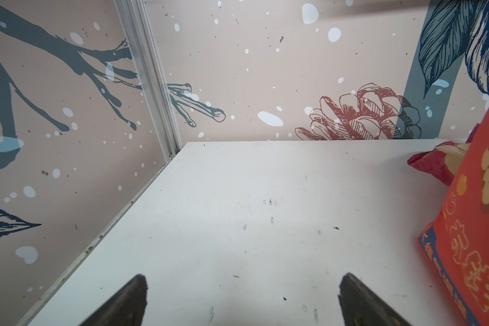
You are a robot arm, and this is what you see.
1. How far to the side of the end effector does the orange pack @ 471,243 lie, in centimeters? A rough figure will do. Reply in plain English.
The lateral shift required before the jaws line up with the orange pack @ 471,243 is 16 centimeters to the right.
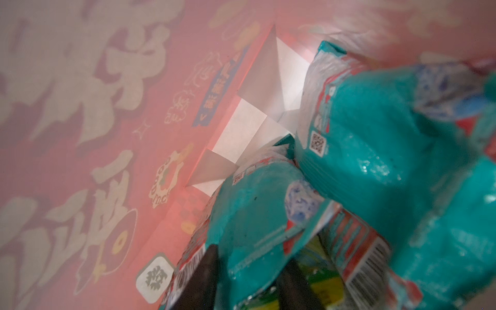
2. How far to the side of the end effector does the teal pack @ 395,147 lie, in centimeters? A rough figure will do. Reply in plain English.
The lateral shift required before the jaws line up with the teal pack @ 395,147 is 6 centimeters to the right.
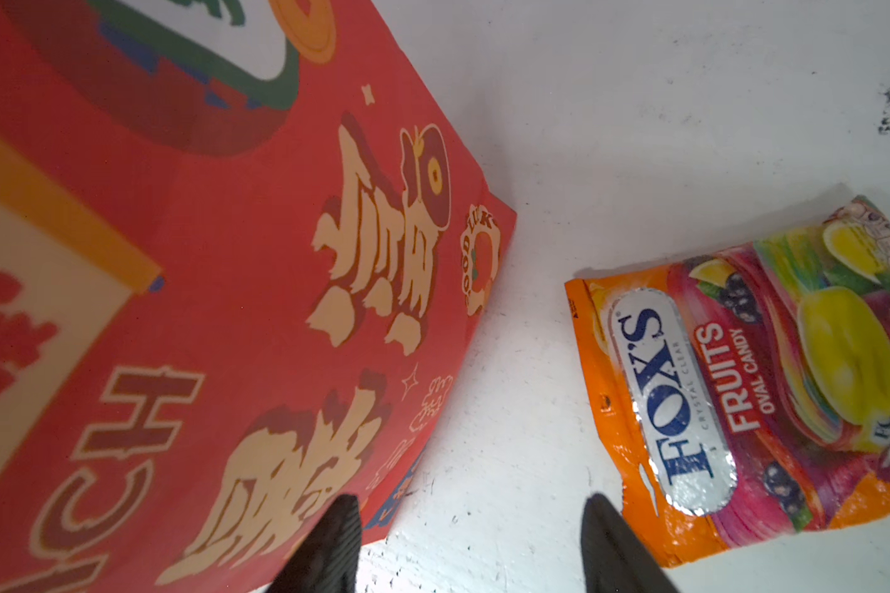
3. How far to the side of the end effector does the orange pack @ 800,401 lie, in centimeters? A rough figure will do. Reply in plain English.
The lateral shift required before the jaws line up with the orange pack @ 800,401 is 14 centimeters to the right.
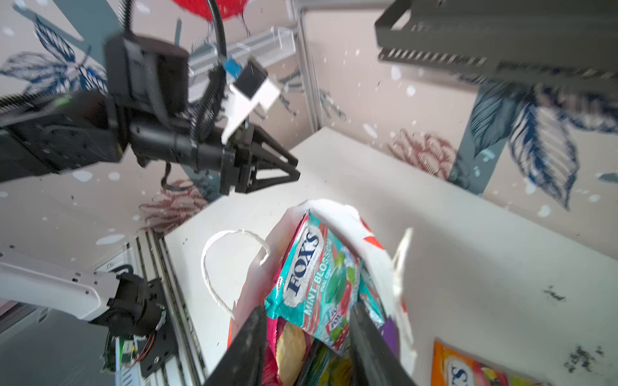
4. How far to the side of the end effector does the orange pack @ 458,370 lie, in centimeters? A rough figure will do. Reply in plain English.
The lateral shift required before the jaws line up with the orange pack @ 458,370 is 23 centimeters to the right.
